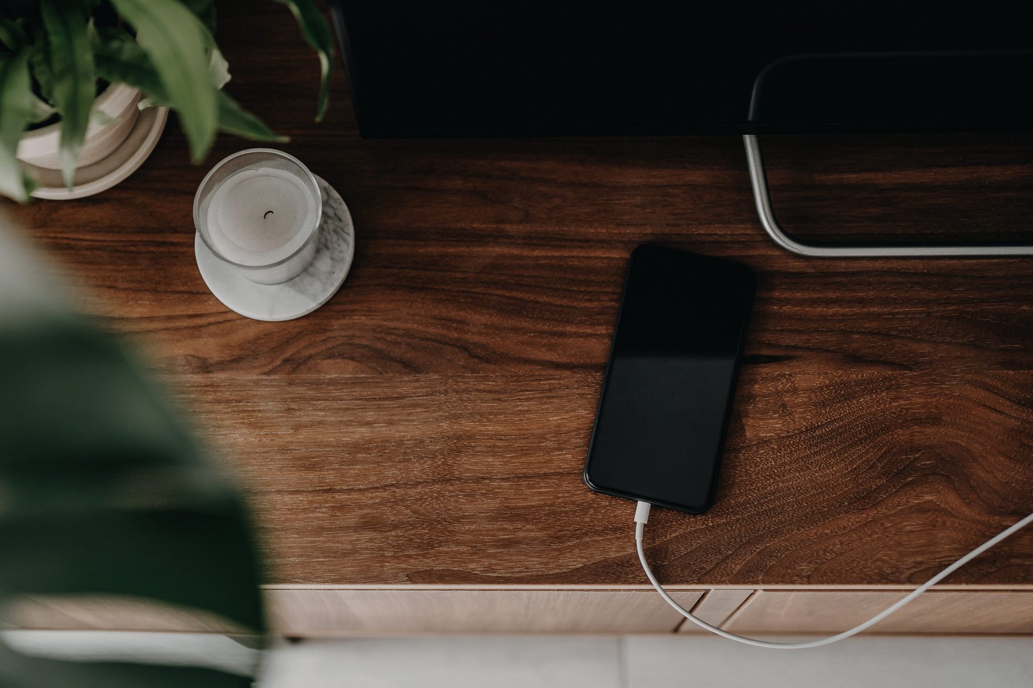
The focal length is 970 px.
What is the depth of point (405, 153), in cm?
58.8
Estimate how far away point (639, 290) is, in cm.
56.8
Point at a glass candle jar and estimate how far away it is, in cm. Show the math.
Location: (260, 214)
Edge pixels: (230, 155), (292, 277)
Size in pixels = √((292 − 230)² + (277 − 155)²) = 137 px
Physical size ≈ 7.6 cm
Depth = focal length × physical size ÷ size in pixels = 970 × 7.6 ÷ 137 = 53.8 cm
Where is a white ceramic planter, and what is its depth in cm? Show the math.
Location: (97, 147)
Edge pixels: (33, 178), (167, 110)
Size in pixels = √((167 − 33)² + (178 − 110)²) = 150 px
Physical size ≈ 8.6 cm
Depth = focal length × physical size ÷ size in pixels = 970 × 8.6 ÷ 150 = 55.6 cm
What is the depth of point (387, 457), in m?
0.545
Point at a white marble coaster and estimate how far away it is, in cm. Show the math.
Location: (291, 289)
Edge pixels: (219, 299), (353, 240)
Size in pixels = √((353 − 219)² + (299 − 240)²) = 146 px
Physical size ≈ 8.4 cm
Depth = focal length × physical size ÷ size in pixels = 970 × 8.4 ÷ 146 = 55.8 cm
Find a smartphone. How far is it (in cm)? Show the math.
Location: (669, 378)
Edge pixels: (645, 500), (694, 254)
Size in pixels = √((694 − 645)² + (500 − 254)²) = 251 px
Physical size ≈ 14.3 cm
Depth = focal length × physical size ÷ size in pixels = 970 × 14.3 ÷ 251 = 55.3 cm
